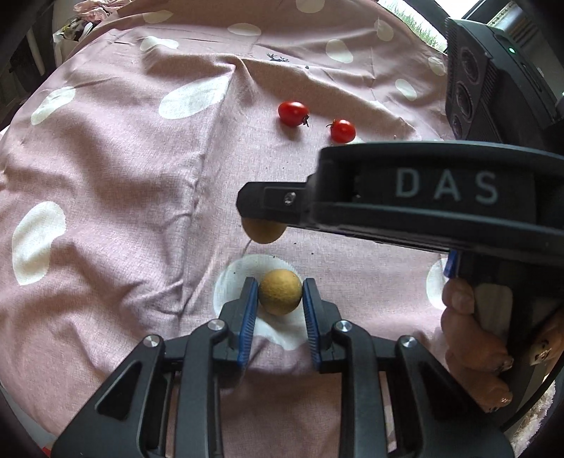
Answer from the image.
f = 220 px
The estimated width of the round tan fruit is 0.023m.
The picture puts the round tan fruit at a depth of 0.108m.
Measured from the camera, the pink spotted sheet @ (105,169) is 0.107m away.
The real-world distance between the pink spotted sheet and the round tan fruit @ (280,291) is approximately 0.141m.
